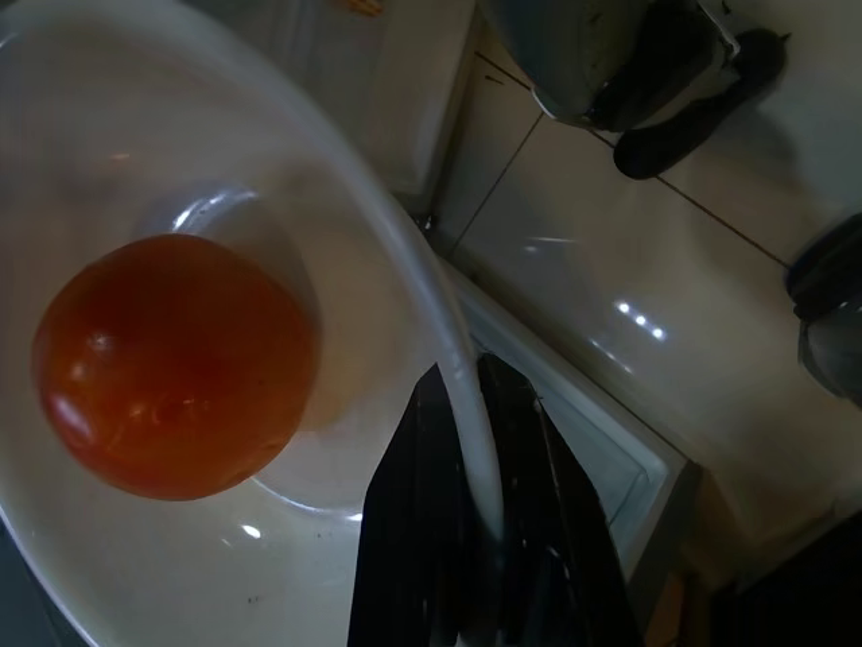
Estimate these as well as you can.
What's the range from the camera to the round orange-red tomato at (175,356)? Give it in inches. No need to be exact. roughly 4 in
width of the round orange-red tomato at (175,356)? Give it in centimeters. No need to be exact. roughly 5 cm
